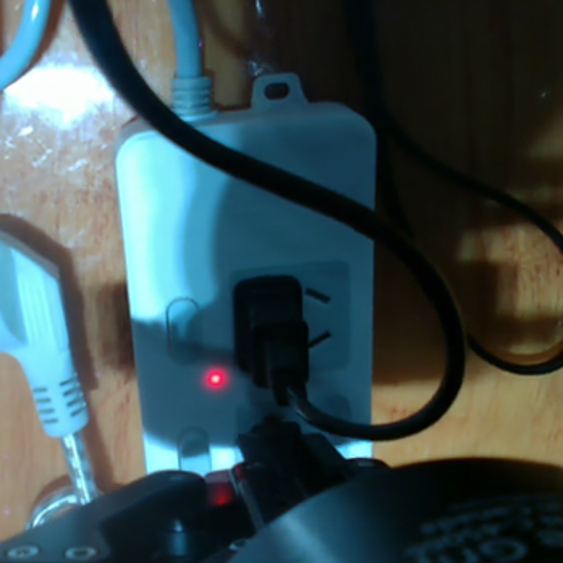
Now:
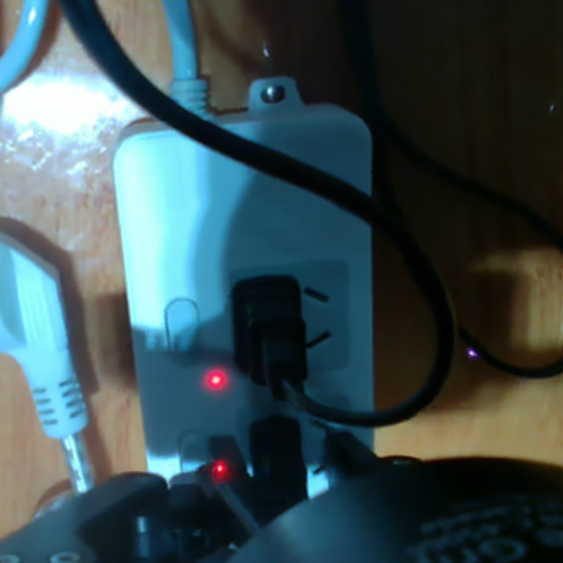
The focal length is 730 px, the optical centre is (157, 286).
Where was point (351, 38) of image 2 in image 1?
[355, 35]
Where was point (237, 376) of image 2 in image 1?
[237, 375]
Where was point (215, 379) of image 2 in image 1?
[215, 378]
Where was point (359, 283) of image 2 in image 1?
[361, 284]
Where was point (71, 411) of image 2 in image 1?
[72, 410]
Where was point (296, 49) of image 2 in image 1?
[299, 46]
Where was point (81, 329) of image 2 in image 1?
[81, 326]
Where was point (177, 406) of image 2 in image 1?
[177, 405]
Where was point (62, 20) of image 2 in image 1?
[65, 15]
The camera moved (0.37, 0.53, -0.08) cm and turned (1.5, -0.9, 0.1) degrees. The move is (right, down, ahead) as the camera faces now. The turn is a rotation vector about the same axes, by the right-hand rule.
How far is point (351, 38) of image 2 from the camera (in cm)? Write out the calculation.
Match in image 1: (355, 35)
Lens distortion: small
With the camera's turn undone = (355, 35) rotated by (-1.5, 0.9, -0.1) degrees = (365, 55)
Parallax in y = 55 - 38 = 17 px
Pixels from centre = 55 - 286 = -231 px
Depth = (focal length · move down - pixels from centre · move ahead) / parallax = (730 · 0.53 - (-231) · (-0.08)) / 17 = (386.9 - 18.48) / 17 = 368.42 / 17 = 21.7 cm
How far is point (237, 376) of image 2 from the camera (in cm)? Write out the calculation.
Match in image 1: (237, 375)
Lens distortion: small
With the camera's turn undone = (237, 375) rotated by (-1.5, 0.9, -0.1) degrees = (249, 394)
Parallax in y = 394 - 376 = 18 px
Pixels from centre = 394 - 286 = 108 px
Depth = (focal length · move down - pixels from centre · move ahead) / parallax = (730 · 0.53 - 108 · (-0.08)) / 18 = (386.9 - (-8.64)) / 18 = 395.54 / 18 = 22.0 cm
